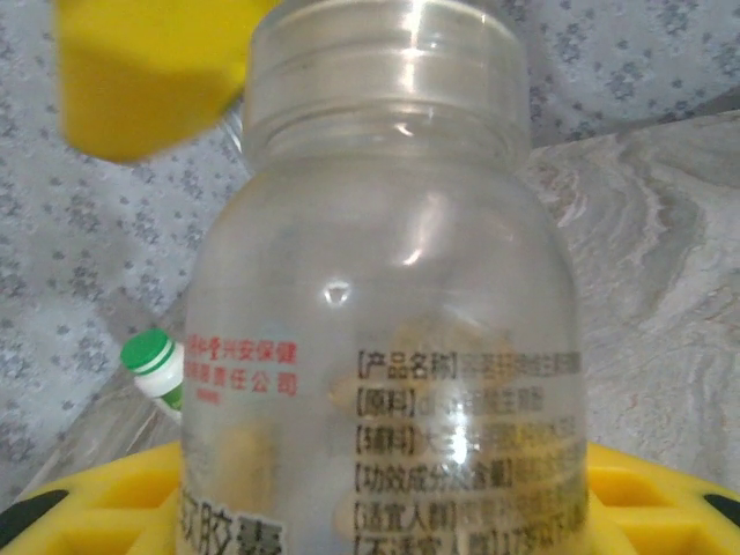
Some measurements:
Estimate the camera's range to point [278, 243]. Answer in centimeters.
5.0 cm.
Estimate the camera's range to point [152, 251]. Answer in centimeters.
63.7 cm.
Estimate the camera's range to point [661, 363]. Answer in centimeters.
31.1 cm.
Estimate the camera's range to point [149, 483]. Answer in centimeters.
7.1 cm.
